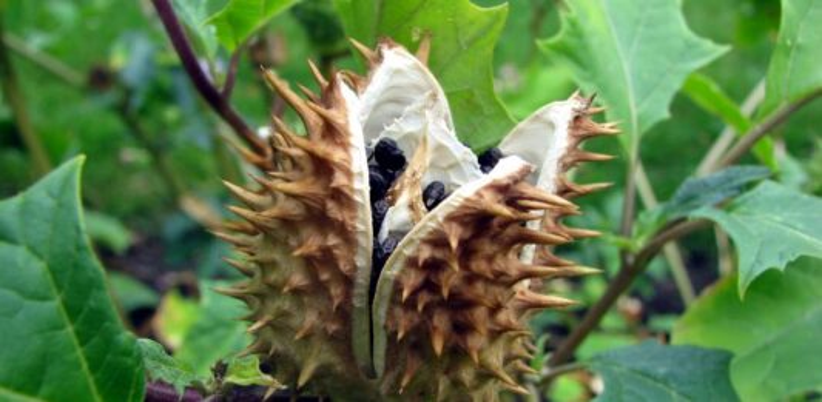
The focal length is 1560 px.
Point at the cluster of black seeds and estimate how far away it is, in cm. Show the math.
Pixel: (380, 188)
Edges: (372, 298), (386, 139)
Span in the image = sqrt((386 - 372)^2 + (298 - 139)^2) = 160 px
Real span: about 1.9 cm
Depth = focal length * real span / span in the image = 1560 * 1.9 / 160 = 18.5 cm
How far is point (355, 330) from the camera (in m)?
0.18
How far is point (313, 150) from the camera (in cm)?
17.8
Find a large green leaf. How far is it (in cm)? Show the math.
Pixel: (663, 373)
Edges: (591, 367), (730, 378)
Span in the image = sqrt((730 - 591)^2 + (378 - 367)^2) = 139 px
Real span: about 1.9 cm
Depth = focal length * real span / span in the image = 1560 * 1.9 / 139 = 21.3 cm
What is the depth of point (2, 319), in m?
0.17
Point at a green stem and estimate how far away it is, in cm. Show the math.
Pixel: (668, 248)
Edges: (639, 164), (691, 302)
Span in the image = sqrt((691 - 639)^2 + (302 - 164)^2) = 147 px
Real span: about 3.0 cm
Depth = focal length * real span / span in the image = 1560 * 3.0 / 147 = 31.8 cm
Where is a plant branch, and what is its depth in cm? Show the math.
Pixel: (622, 287)
Edges: (549, 362), (688, 221)
Span in the image = sqrt((688 - 549)^2 + (362 - 221)^2) = 198 px
Real span: about 2.9 cm
Depth = focal length * real span / span in the image = 1560 * 2.9 / 198 = 22.8 cm
